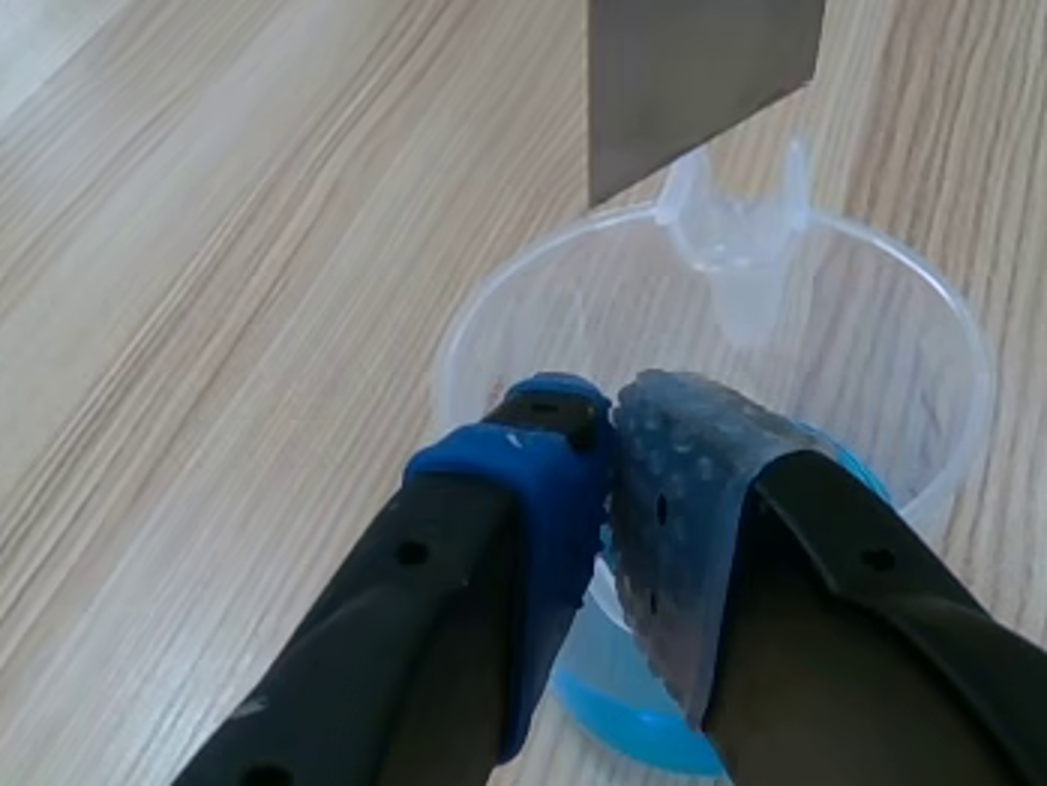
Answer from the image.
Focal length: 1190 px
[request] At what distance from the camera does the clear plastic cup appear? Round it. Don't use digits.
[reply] Twenty-three centimetres
